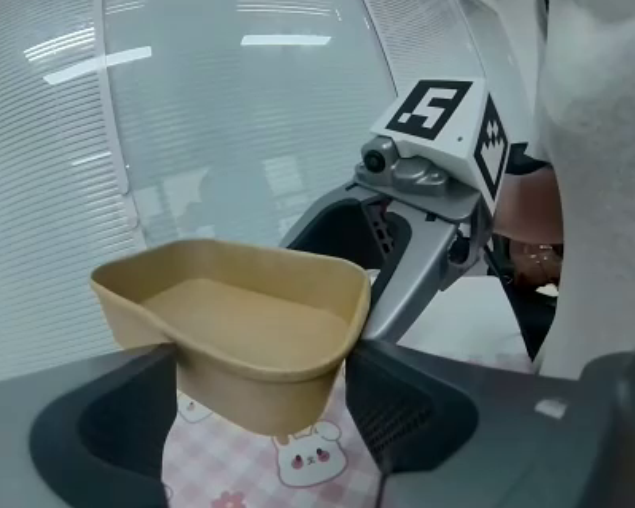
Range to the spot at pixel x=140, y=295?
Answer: about 12.4 cm
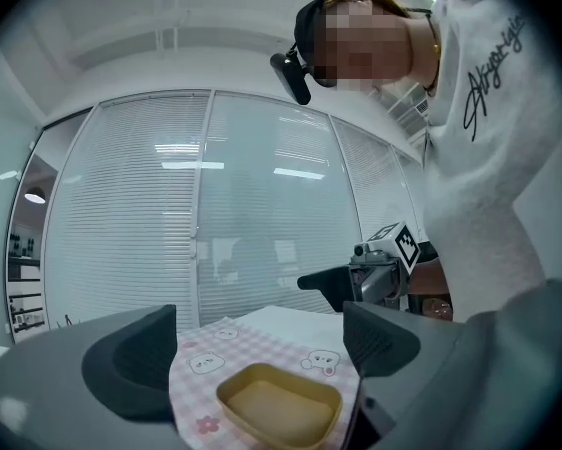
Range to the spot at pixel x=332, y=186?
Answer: about 108.7 cm
